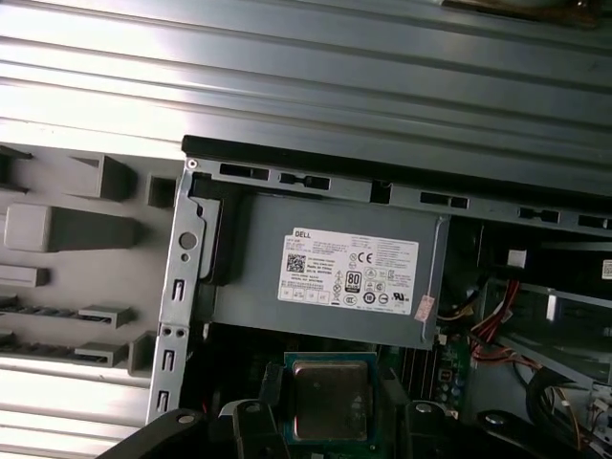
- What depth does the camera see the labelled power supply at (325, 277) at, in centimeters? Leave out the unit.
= 21.8
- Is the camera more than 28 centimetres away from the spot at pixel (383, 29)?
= yes
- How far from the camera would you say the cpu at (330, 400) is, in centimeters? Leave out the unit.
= 15.0
